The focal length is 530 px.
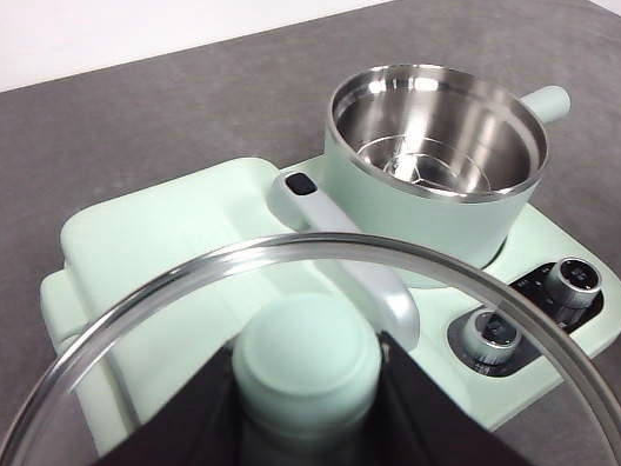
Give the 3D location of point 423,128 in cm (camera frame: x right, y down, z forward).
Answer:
(9.5, -8.8, 44.8)

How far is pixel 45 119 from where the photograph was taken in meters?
0.573

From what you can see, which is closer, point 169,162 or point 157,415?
point 157,415

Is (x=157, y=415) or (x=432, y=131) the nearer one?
(x=157, y=415)

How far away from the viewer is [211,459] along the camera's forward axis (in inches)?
3.42

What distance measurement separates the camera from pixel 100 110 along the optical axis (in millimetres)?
593

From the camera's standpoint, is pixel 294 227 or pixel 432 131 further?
pixel 432 131

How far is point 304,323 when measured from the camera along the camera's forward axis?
0.371ft

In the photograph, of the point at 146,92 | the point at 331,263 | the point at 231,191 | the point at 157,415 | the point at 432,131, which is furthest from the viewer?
the point at 146,92

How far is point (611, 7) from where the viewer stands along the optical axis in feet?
4.175

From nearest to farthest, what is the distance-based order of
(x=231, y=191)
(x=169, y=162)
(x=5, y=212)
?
(x=231, y=191), (x=5, y=212), (x=169, y=162)

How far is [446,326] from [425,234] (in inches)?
2.51

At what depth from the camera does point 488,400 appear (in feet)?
1.076

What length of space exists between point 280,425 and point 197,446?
2.5 cm

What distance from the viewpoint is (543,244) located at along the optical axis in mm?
429

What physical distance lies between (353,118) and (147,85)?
0.326 metres

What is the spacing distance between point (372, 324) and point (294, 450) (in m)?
0.216

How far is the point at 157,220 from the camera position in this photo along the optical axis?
1.208 feet

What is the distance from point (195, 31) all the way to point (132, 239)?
0.433 m

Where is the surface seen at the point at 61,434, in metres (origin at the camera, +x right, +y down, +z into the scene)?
(-0.160, 0.130, 0.348)

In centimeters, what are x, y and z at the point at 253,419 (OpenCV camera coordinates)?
(-1.1, 3.7, 10.7)

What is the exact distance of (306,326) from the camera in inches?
4.43

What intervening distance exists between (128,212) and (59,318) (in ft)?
0.281
